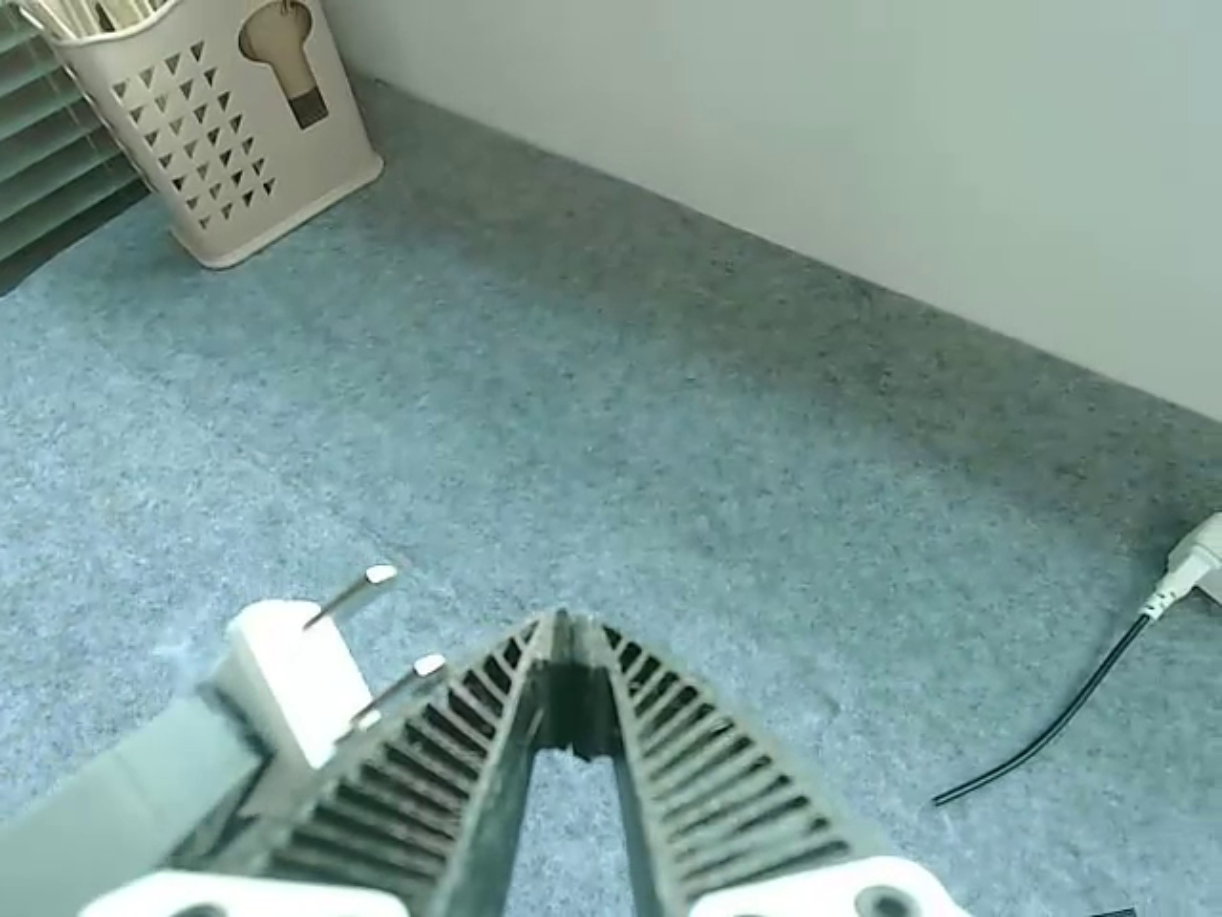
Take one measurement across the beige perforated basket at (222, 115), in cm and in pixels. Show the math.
Actual size ≈ 14.0 cm
Edge pixels: (131, 160), (331, 37)
Size in pixels = √((331 - 131)² + (160 - 37)²) = 235 px
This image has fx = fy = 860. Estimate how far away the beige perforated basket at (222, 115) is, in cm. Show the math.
Distance from the camera = focal length · actual size / size in pixels = 860 · 14.0 / 235 = 51.2 cm
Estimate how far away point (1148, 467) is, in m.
0.429
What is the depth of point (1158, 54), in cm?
33.4
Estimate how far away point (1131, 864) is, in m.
0.334
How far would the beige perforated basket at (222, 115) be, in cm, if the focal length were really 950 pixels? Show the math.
Distance from the camera = focal length · actual size / size in pixels = 950 · 14.0 / 235 = 56.6 cm
